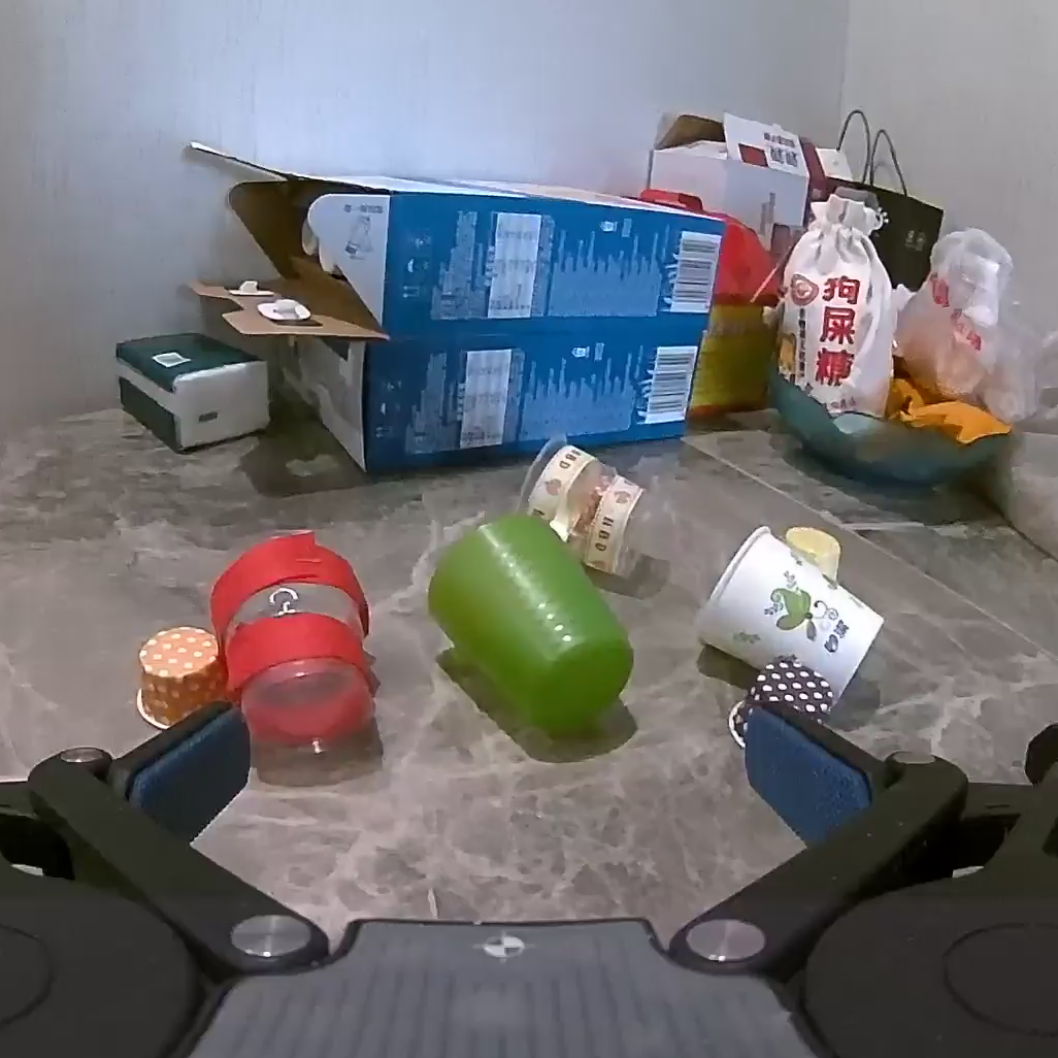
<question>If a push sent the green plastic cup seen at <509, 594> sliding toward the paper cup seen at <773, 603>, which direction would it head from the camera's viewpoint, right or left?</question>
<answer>right</answer>
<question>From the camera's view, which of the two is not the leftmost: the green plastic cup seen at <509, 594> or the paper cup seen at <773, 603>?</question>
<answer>the paper cup</answer>
